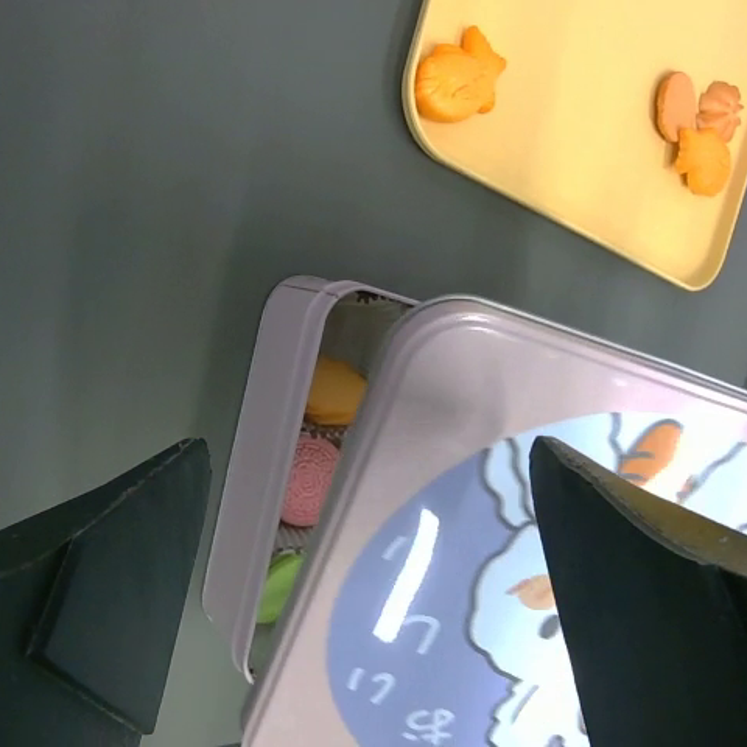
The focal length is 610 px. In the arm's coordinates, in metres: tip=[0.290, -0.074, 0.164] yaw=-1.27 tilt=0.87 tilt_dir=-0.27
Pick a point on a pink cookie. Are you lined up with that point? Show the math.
Pink cookie: pixel (316, 458)
Going straight down, the gripper lands at: (348, 443)
Gap right in the image ≈ 0.049 m, ignoring height (the point only appears left of the landing spot because of the viewpoint)
Gap up in the image ≈ -0.044 m
Image right, in the arm's axes = (cos(yaw), sin(yaw)) = (cos(-1.27), sin(-1.27)) = (0.296, -0.955)
Image up, in the arm's axes = (-sin(yaw), cos(yaw)) = (0.955, 0.296)
Move = gap right × image right + gap up × image up = 0.049 × (0.296, -0.955) + (-0.044) × (0.955, 0.296) = (-0.028, -0.060) m
Target = tip + move = (0.290, -0.074) + (-0.028, -0.060) = (0.262, -0.134) m
Length of the move = √((-0.028)² + (-0.060)²) = 0.066 m
Lined up (within 0.02 m)? 0.066 ≥ 0.02, so no
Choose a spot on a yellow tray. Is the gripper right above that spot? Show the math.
Yellow tray: pixel (568, 143)
Going straight down, the gripper lands at: (348, 443)
Gap right in the image ≈ 0.232 m
Gap up in the image ≈ 0.119 m
Image right, in the arm's axes = (cos(yaw), sin(yaw)) = (cos(-1.27), sin(-1.27)) = (0.296, -0.955)
Image up, in the arm's axes = (-sin(yaw), cos(yaw)) = (0.955, 0.296)
Move = gap right × image right + gap up × image up = 0.232 × (0.296, -0.955) + 0.119 × (0.955, 0.296) = (0.182, -0.186) m
Target = tip + move = (0.290, -0.074) + (0.182, -0.186) = (0.472, -0.260) m
Length of the move = √(0.182² + (-0.186)²) = 0.260 m
Lined up (within 0.02 m)? 0.260 ≥ 0.02, so no
